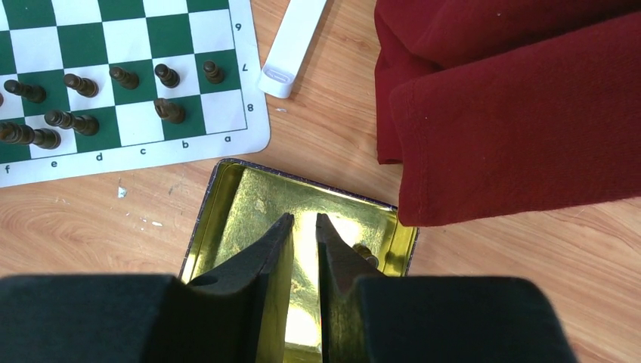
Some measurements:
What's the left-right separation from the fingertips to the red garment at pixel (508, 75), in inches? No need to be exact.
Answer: Right 3 inches.
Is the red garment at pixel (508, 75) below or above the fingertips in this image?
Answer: Above.
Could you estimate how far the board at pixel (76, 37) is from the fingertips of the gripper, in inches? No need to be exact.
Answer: Roughly 11 inches.
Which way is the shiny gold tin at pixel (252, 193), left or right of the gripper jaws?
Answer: Left.
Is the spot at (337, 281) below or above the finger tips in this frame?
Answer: Below.
